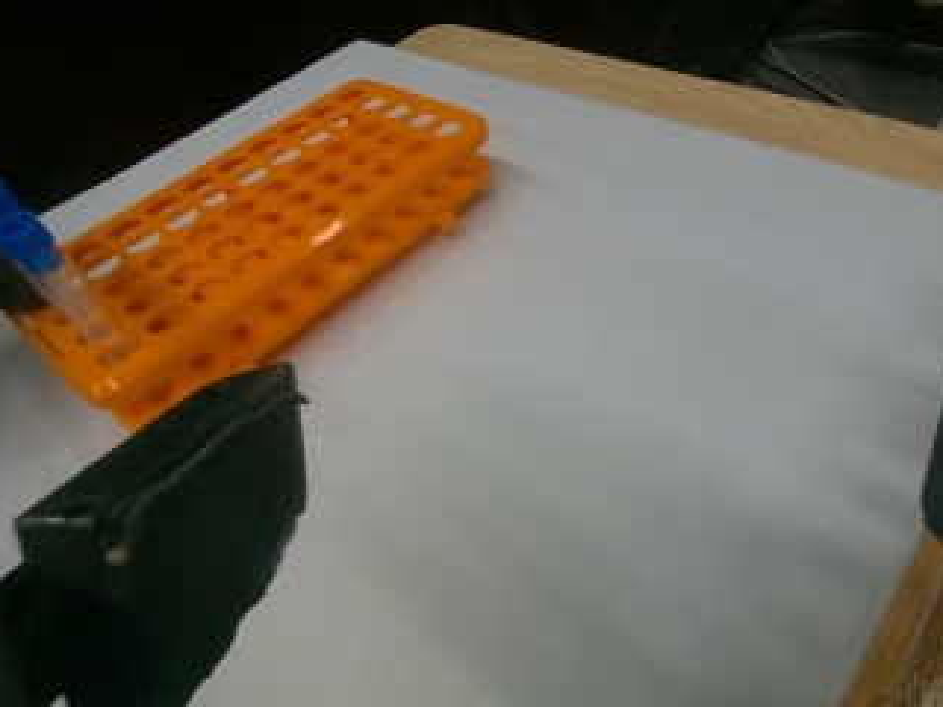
- In this wrist photo, which way must the blue-capped tube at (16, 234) be shifted sideways to sit at the horizontal centre?
- right
- Pretend the robot grabs the blue-capped tube and brings it to the orange rack at (237, 254). Does the gripper carry it left or right in the frame?
- right
